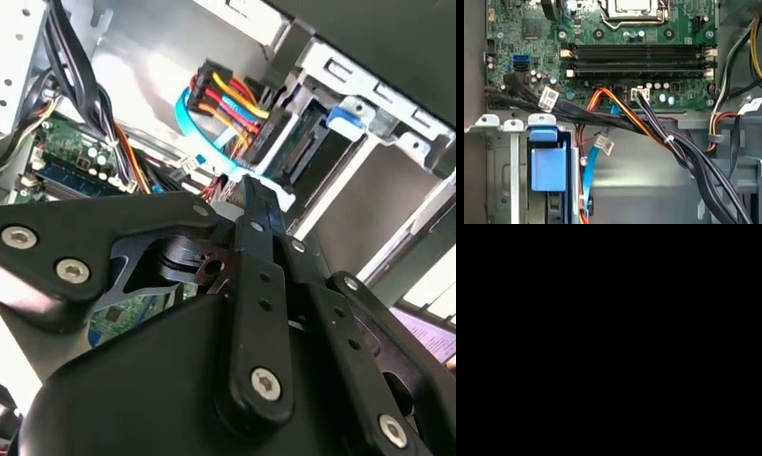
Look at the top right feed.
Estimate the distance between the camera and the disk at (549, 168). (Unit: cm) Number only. 19.2
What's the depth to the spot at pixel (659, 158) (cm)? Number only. 36.2
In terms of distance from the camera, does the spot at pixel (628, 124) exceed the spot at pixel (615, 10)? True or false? false
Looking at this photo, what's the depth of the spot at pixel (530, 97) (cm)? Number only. 26.9
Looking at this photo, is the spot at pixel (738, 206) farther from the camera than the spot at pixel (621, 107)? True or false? false
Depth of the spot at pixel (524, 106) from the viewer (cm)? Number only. 27.3
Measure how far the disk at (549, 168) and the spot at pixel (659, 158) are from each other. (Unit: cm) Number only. 19.3
